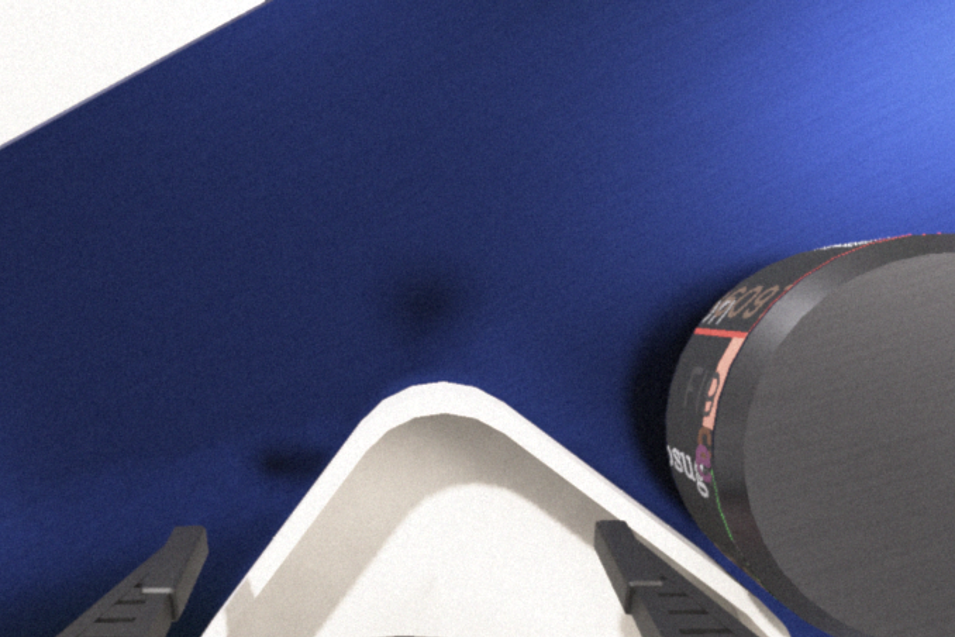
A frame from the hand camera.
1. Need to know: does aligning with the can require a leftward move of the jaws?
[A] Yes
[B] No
B
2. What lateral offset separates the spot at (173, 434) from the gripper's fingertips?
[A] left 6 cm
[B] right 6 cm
A
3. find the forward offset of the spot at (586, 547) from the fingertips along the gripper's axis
2 cm
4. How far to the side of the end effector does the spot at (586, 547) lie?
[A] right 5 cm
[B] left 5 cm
A
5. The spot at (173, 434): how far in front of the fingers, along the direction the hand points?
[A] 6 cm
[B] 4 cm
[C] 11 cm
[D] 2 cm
B
